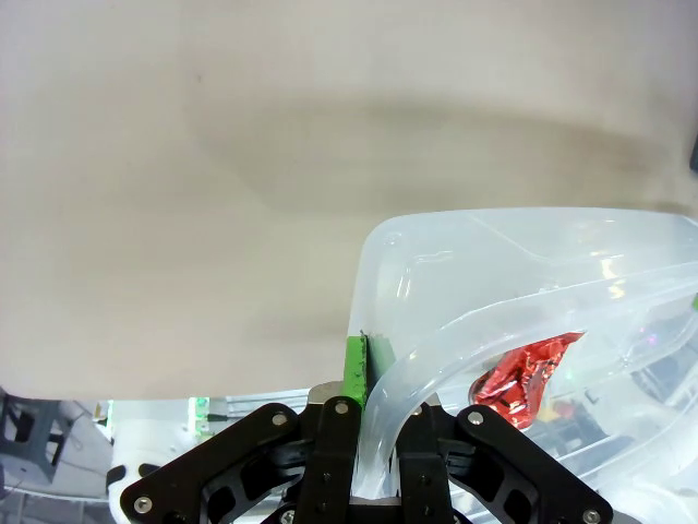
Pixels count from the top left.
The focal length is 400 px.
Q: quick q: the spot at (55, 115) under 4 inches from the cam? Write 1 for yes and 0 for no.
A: 0
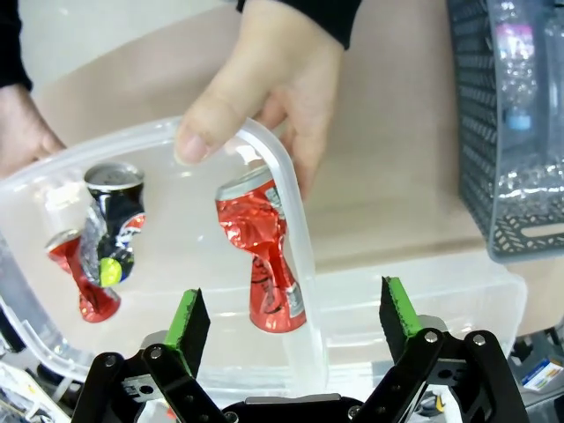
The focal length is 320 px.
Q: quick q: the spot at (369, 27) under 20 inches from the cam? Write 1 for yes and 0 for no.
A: 1
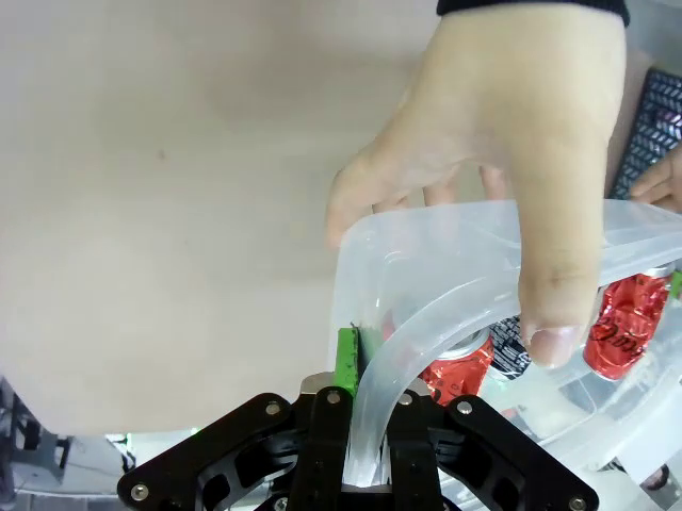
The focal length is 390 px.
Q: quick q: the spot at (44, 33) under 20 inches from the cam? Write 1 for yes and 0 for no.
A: 1
